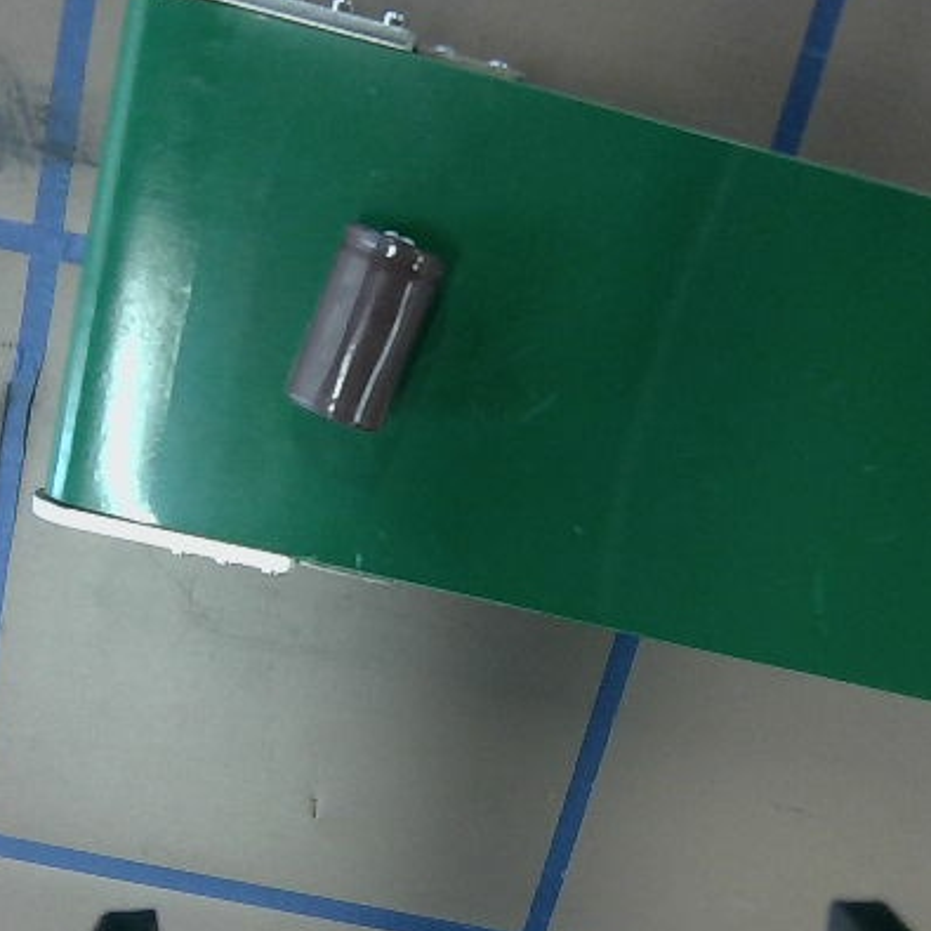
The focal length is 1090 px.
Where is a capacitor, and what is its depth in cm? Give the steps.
Pixel: (366, 324)
Edges: (330, 420), (400, 237)
Size in pixels = √((400 - 330)² + (420 - 237)²) = 196 px
Real size ≈ 5.4 cm
Depth = focal length · real size / size in pixels = 1090 · 5.4 / 196 = 30.0 cm
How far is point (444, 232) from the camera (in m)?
0.316
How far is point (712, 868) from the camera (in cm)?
45.3
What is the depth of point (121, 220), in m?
0.313
